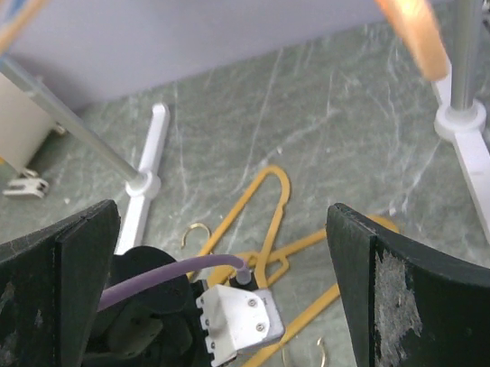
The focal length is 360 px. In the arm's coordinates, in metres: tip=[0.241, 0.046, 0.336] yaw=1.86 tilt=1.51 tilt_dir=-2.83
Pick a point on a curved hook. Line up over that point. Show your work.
Curved hook: at (322, 345)
Spot straight below the gripper: (344, 339)
Error right in the image: about -0.025 m
Error up in the image: about -0.005 m
Image right, in the arm's axes = (cos(yaw), sin(yaw)) = (cos(1.86), sin(1.86)) = (-0.285, 0.958)
Image up, in the arm's axes = (-sin(yaw), cos(yaw)) = (-0.958, -0.285)
Move = error right * image right + error up * image up = -0.025 * (-0.285, 0.958) + (-0.005) * (-0.958, -0.285) = (0.012, -0.023) m
Target = tip + move = (0.241, 0.046) + (0.012, -0.023) = (0.253, 0.023) m
Distance to move = sqrt(0.012^2 + (-0.023)^2) = 0.026 m
Lined up to begin with (within 0.02 m)? 0.026 >= 0.02, so no
